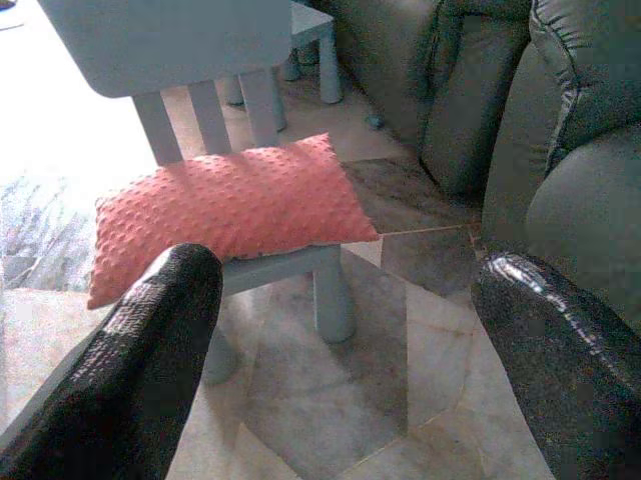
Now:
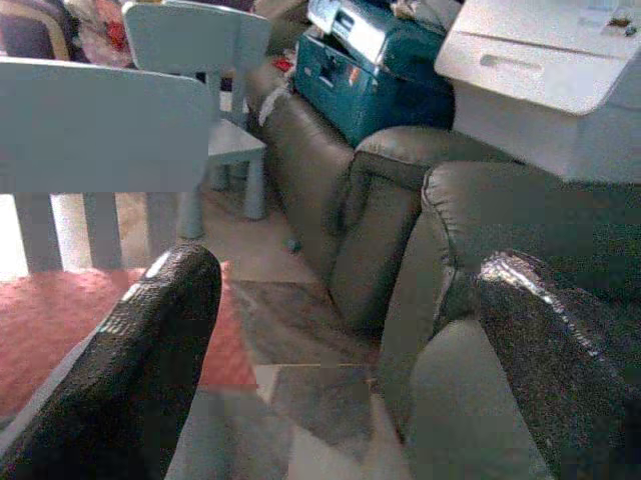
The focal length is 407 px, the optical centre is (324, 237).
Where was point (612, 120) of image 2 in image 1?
out of view
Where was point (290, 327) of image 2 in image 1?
[388, 199]
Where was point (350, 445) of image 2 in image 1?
[460, 295]
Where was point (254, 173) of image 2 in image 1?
[325, 53]
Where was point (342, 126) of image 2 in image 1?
out of view
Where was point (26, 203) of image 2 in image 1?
[142, 101]
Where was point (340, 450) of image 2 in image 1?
[452, 300]
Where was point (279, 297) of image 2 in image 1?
[372, 173]
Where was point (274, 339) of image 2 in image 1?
[374, 212]
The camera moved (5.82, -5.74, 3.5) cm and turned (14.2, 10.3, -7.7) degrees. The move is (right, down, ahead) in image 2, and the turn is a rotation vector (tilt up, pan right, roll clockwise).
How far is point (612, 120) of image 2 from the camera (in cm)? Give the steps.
Match in image 1: out of view, so can't triangulate
Depth ≈ 65.3 cm
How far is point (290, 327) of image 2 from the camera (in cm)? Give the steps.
Match in image 1: (388, 199)
Lens distortion: small
Corrected for the turn = (388, 199) rotated by (-14.2, -10.3, 7.7) degrees = (312, 304)
Shift in y = 304 - 327 = -23 px
Pixels from centre = 304 - 237 = 67 px
Depth = (focal length * move down - pixels from centre * move ahead) / shift = (407 * (-5.74) - 67 * 3.5) / (-23) = (-2336.18 - 234.5) / (-23) = -2570.68 / (-23) = 111.8 cm
